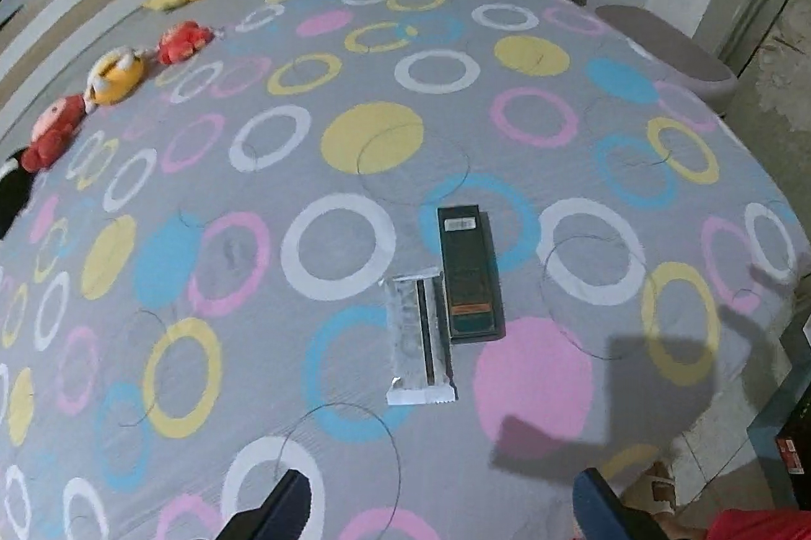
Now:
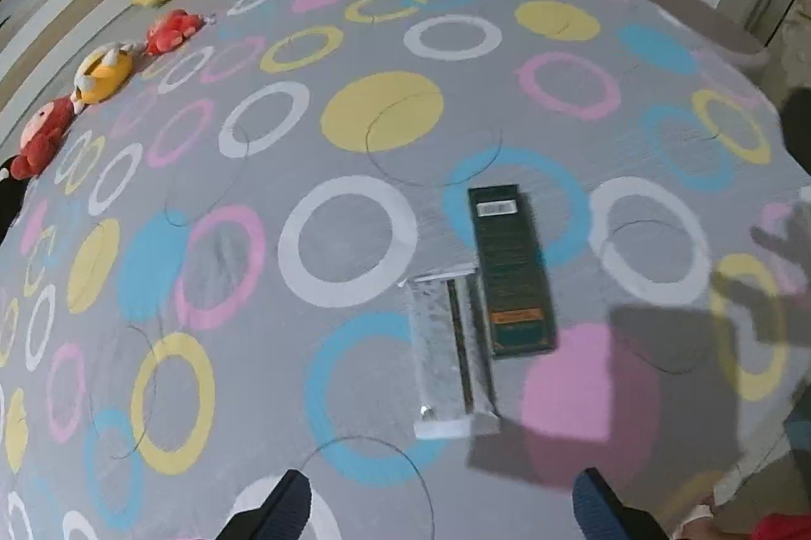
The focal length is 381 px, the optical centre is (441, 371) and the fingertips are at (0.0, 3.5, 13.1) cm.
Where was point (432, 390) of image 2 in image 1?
[401, 365]
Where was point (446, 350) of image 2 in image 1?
[414, 334]
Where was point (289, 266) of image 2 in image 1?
[290, 265]
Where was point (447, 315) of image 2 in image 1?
[415, 307]
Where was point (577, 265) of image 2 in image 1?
[525, 271]
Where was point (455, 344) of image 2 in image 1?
[421, 330]
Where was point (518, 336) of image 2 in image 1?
[471, 324]
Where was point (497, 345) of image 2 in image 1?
[455, 331]
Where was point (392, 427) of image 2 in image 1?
[370, 395]
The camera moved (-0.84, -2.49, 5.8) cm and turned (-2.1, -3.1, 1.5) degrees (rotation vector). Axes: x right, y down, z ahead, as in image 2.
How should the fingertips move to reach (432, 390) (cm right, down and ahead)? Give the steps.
Match in image 1: (401, 365)
Lens distortion: small
With the camera's turn undone = (401, 365) rotated by (2.1, 3.1, -1.5) degrees = (421, 352)
Disparity in y = 352 - 390 = -38 px
Pixels from centre = 352 - 371 = -19 px
Depth = (focal length · move down - pixels from centre · move ahead) / disparity = (381 · (-2.49) - (-19) · 5.8) / (-38) = (-948.69 - (-110.2)) / (-38) = -838.49 / (-38) = 22.1 cm
Right of the camera = (x - centre x) · depth / focal length = (432 - 441) · 22.1 / 381 = -0.5 cm
Down from the camera = (y - centre y) · depth / focal length = (390 - 371) · 22.1 / 381 = 1.1 cm
Offset = (right, down, depth) - fingertips = (-0.5, 1.1, 22.1) - (0.0, 3.5, 13.1) = (-0.5, -2.4, 9.0) cm
Would the fingertips close on that exact spot? no
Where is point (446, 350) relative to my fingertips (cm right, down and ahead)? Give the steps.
Match in image 1: (414, 334)
Lens distortion: small
With the camera's turn undone = (414, 334) rotated by (2.1, 3.1, -1.5) degrees = (433, 320)
Disparity in y = 320 - 350 = -30 px
Pixels from centre = 320 - 371 = -51 px
Depth = (focal length · move down - pixels from centre · move ahead) / disparity = (381 · (-2.49) - (-51) · 5.8) / (-30) = (-948.69 - (-295.8)) / (-30) = -652.89 / (-30) = 21.8 cm
Right of the camera = (x - centre x) · depth / focal length = (446 - 441) · 21.8 / 381 = 0.3 cm
Down from the camera = (y - centre y) · depth / focal length = (350 - 371) · 21.8 / 381 = -1.2 cm
Offset = (right, down, depth) - fingertips = (0.3, -1.2, 21.8) - (0.0, 3.5, 13.1) = (0.3, -4.7, 8.7) cm
Would the fingertips close on that exact spot? no
